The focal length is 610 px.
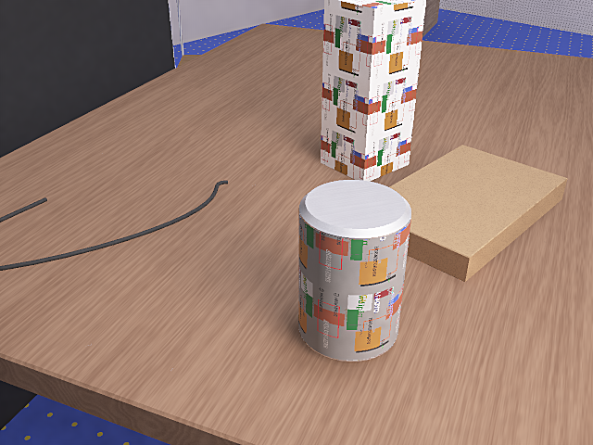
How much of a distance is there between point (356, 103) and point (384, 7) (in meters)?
0.098

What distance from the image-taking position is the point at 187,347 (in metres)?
0.445

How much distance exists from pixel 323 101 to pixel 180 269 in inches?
10.07

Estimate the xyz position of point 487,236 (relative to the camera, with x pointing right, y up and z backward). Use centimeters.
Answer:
(16.4, -1.2, -52.5)

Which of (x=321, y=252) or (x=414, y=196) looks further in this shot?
(x=414, y=196)

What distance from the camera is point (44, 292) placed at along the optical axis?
499 mm

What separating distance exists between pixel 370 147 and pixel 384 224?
0.909 feet

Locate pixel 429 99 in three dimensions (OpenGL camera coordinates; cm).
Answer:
(19.3, 17.8, -88.8)

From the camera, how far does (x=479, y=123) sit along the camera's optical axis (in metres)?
0.809

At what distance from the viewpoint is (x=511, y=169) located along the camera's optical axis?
63.6 centimetres

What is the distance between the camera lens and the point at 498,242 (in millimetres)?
535

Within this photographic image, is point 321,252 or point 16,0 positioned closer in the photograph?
point 321,252

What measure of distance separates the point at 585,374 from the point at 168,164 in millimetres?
477

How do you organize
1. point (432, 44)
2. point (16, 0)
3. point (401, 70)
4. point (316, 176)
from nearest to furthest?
point (401, 70), point (316, 176), point (16, 0), point (432, 44)

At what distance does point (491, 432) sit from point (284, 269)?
0.217 meters

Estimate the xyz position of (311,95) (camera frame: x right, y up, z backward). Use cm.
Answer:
(2.3, 18.8, -90.4)

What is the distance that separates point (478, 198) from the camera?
582mm

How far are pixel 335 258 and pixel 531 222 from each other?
0.284 m

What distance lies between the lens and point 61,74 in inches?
43.38

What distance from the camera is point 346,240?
37.6 cm

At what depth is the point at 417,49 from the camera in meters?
0.630

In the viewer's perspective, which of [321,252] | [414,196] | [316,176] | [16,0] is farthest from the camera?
[16,0]

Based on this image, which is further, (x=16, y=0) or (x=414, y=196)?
(x=16, y=0)
